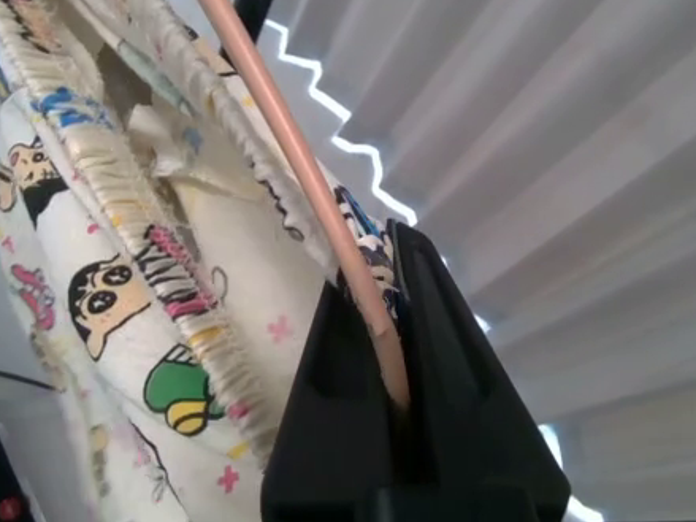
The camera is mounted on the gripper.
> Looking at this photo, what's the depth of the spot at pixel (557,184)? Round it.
115 cm
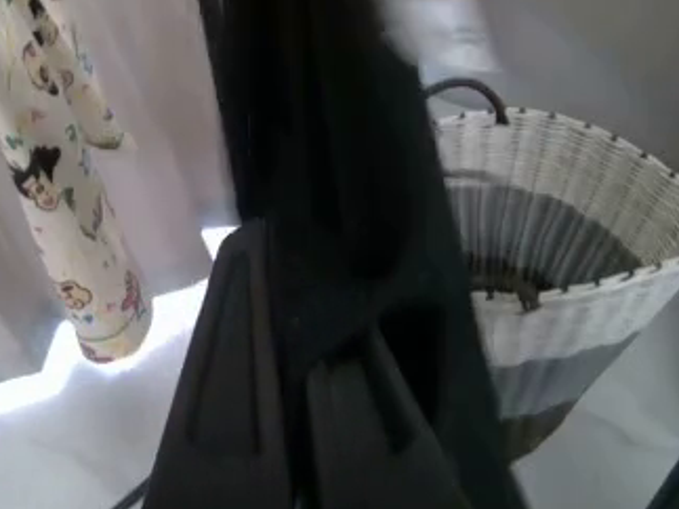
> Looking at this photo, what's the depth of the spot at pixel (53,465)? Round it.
112 cm
